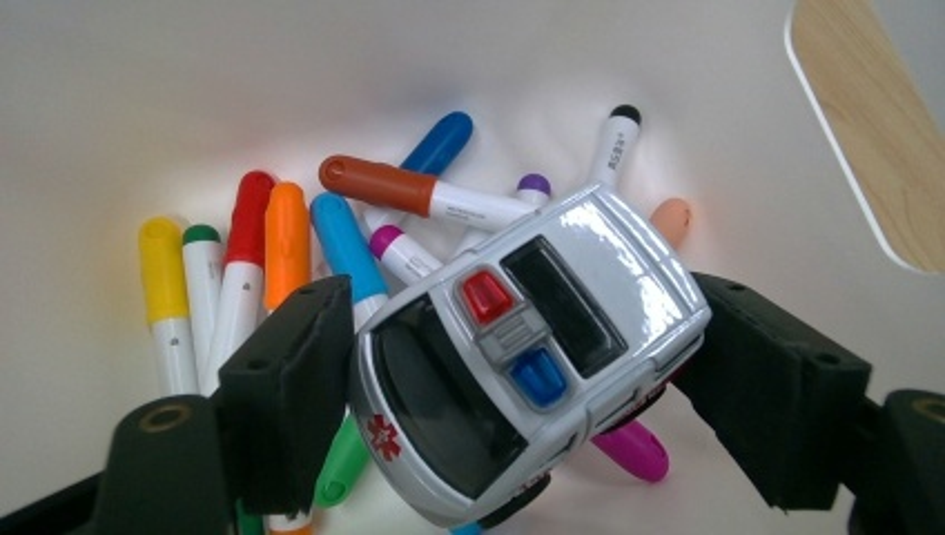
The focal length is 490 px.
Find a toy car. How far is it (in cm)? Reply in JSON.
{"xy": [527, 346], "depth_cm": 7.4}
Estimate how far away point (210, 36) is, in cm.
15.9
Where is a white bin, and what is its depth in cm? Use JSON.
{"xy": [166, 94], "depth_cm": 17.5}
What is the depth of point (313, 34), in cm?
16.8
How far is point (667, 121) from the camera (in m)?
0.206
